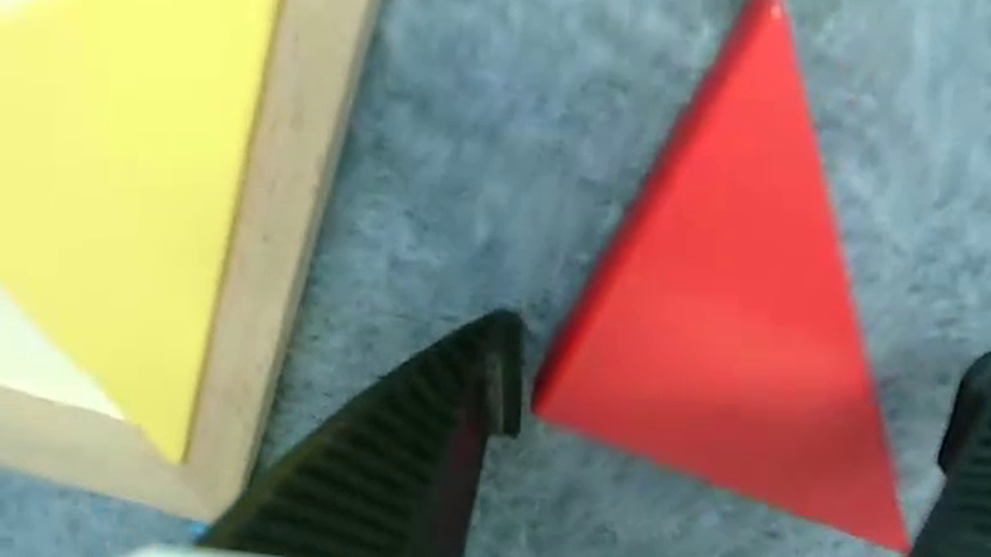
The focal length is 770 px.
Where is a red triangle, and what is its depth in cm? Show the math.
Pixel: (707, 357)
Endpoints: (564, 331), (842, 267)
Apparent size = sqrt((842 - 564)^2 + (331 - 267)^2) = 285 px
True size: about 4.0 cm
Distance from the camera = focal length * true size / apparent size = 770 * 4.0 / 285 = 10.8 cm
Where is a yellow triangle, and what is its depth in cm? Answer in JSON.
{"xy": [131, 67], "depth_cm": 9.3}
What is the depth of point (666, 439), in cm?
11.8
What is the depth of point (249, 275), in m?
0.10
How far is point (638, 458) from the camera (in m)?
0.13
